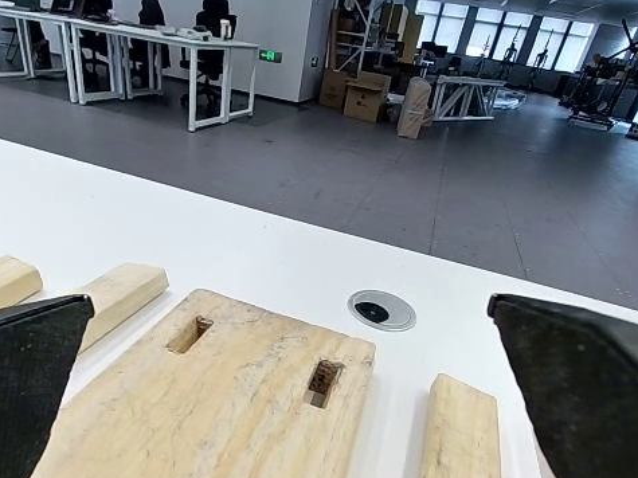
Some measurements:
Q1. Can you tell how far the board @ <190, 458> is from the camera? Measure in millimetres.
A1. approximately 174 mm

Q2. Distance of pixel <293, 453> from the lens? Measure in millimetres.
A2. approximately 186 mm

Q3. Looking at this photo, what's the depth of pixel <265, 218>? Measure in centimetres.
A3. approximately 48.7 cm

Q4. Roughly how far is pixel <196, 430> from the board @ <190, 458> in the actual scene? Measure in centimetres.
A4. approximately 1.5 cm

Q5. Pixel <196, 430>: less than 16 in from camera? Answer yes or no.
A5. yes

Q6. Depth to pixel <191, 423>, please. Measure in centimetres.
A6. approximately 19.1 cm

